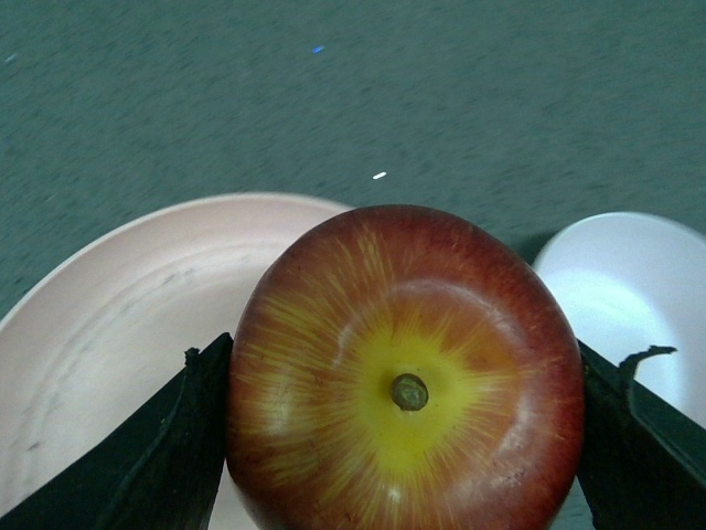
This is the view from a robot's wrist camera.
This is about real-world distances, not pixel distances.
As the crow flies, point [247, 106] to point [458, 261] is 216 mm.
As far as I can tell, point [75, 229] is 213 mm from the camera.
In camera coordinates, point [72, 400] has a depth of 176 mm.
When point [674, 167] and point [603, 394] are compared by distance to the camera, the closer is point [603, 394].
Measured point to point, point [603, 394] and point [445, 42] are 288 mm apart.
